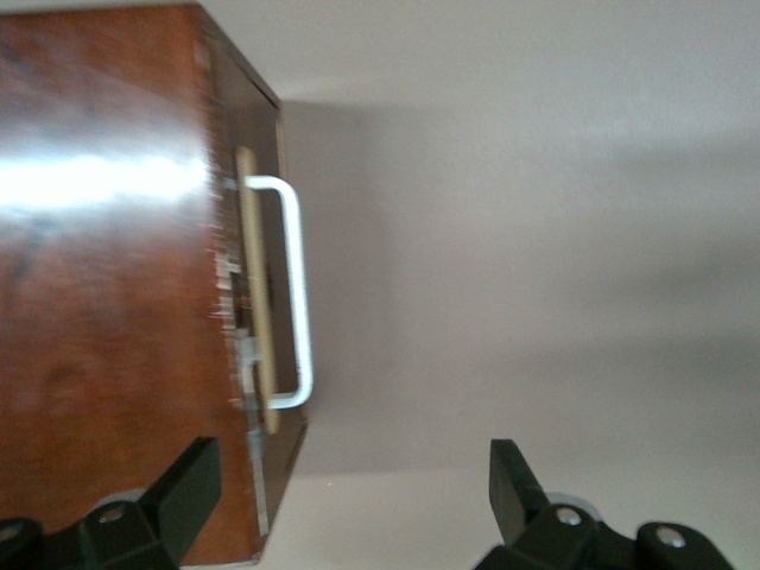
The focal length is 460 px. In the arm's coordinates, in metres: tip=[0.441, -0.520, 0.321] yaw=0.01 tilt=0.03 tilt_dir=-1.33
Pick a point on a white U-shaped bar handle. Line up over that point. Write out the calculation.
White U-shaped bar handle: pixel (257, 183)
Spot straight below the gripper: (372, 314)
Error right in the image ≈ -0.073 m
Error up in the image ≈ 0.119 m
Image right, in the arm's axes = (cos(yaw), sin(yaw)) = (cos(0.01), sin(0.01)) = (1.000, 0.010)
Image up, in the arm's axes = (-sin(yaw), cos(yaw)) = (-0.010, 1.000)
Move = error right · image right + error up · image up = -0.073 · (1.000, 0.010) + 0.119 · (-0.010, 1.000) = (-0.074, 0.118) m
Target = tip + move = (0.441, -0.520) + (-0.074, 0.118) = (0.367, -0.402) m
Distance to move = √((-0.074)² + 0.118²) = 0.139 m
Lined up before the move (within 0.02 m)? 0.139 ≥ 0.02, so no
